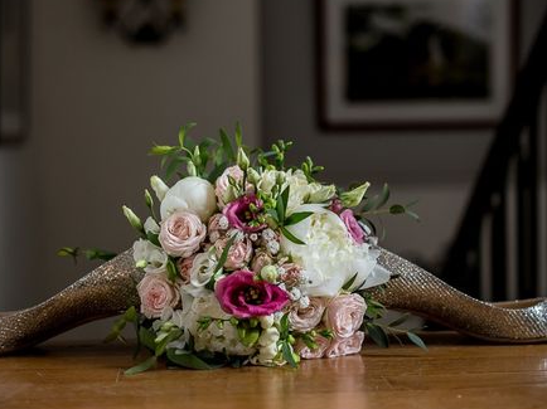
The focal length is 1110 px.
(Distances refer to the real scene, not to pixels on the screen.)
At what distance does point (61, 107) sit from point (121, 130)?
31 centimetres

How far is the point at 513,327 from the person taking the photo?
154 centimetres

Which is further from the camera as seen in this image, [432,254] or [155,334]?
[432,254]

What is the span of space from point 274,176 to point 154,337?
10.0 inches

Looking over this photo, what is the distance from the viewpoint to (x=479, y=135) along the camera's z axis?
6247 millimetres

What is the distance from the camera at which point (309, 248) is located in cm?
138

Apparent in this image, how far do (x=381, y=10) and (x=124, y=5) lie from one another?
5.35 ft

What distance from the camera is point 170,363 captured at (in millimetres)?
1415

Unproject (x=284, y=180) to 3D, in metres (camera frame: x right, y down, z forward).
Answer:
(0.01, -0.03, 1.40)

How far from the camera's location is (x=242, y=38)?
5.27m

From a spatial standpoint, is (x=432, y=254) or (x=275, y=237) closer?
(x=275, y=237)

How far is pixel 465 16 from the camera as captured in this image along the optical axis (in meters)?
6.22

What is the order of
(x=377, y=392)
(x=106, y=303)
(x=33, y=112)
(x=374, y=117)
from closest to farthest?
(x=377, y=392), (x=106, y=303), (x=33, y=112), (x=374, y=117)

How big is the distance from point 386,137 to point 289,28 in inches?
32.4

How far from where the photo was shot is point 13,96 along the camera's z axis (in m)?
4.55

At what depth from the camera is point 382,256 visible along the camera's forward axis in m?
1.50

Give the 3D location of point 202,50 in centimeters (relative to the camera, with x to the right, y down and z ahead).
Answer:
(-34, -73, 527)

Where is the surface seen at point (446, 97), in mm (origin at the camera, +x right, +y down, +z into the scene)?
(977, -604, 6243)

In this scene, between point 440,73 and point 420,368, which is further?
point 440,73

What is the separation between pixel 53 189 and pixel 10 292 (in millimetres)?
809

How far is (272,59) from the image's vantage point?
6187 millimetres

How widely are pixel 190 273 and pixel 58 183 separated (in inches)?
158

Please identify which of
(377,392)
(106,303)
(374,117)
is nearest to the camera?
(377,392)
